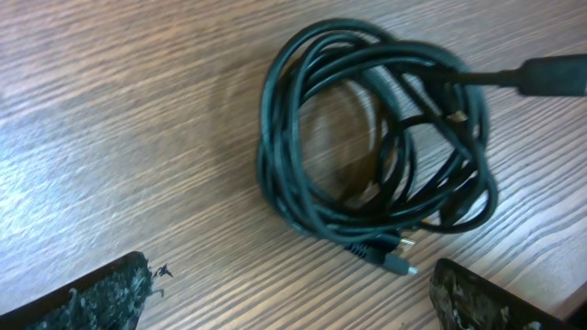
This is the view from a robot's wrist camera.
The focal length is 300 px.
Q1. So which is further, the point at (283, 234) or the point at (416, 314)?
A1. The point at (416, 314).

Q2. Is the point at (552, 91) less than 20 cm away from where the picture was taken? Return a boolean.
A2. True

Q3. I want to know how far the point at (101, 300) is from the camera. Report lengths in cm.
A3. Approx. 7.2 cm.

Q4. For this image, is the point at (509, 120) less than 10 cm away from the camera? Return a boolean.
A4. False

Q5. I want the one farther from the camera, the point at (225, 64) or the point at (307, 315).
A5. The point at (307, 315).

